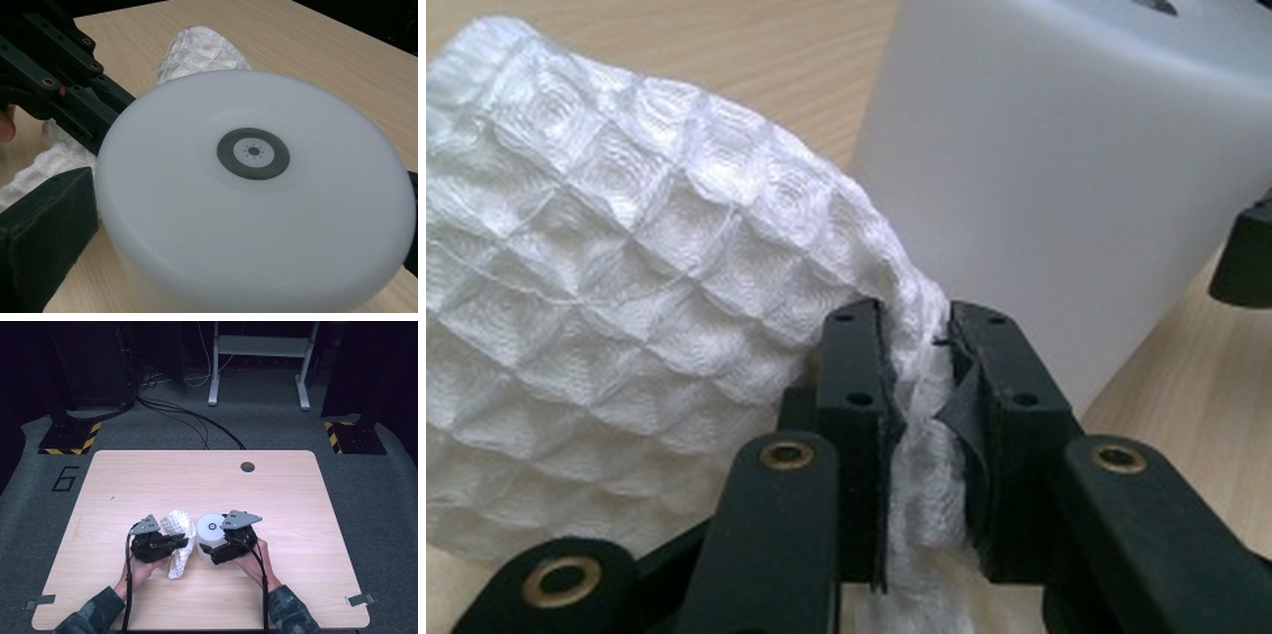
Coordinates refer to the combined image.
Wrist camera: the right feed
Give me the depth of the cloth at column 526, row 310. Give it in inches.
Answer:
3.0in
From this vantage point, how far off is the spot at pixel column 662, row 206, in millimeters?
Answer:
82mm
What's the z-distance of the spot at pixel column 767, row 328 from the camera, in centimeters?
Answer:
9.3cm
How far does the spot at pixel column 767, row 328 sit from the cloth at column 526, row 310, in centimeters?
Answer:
3.1cm
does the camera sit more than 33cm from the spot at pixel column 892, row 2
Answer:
yes
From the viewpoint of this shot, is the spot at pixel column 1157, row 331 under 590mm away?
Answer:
yes
